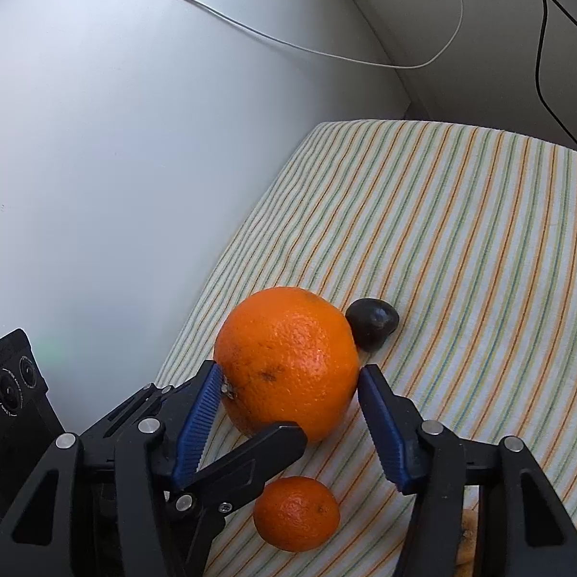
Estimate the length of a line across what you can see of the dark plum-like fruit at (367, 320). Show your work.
Physical size ≈ 2.2 cm
Opposite edges: (349, 306), (388, 338)
Size in the image = sqrt((388 - 349)^2 + (338 - 306)^2) = 50 px
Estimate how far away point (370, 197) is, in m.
0.16
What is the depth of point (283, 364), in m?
0.10
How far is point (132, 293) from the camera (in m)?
0.20
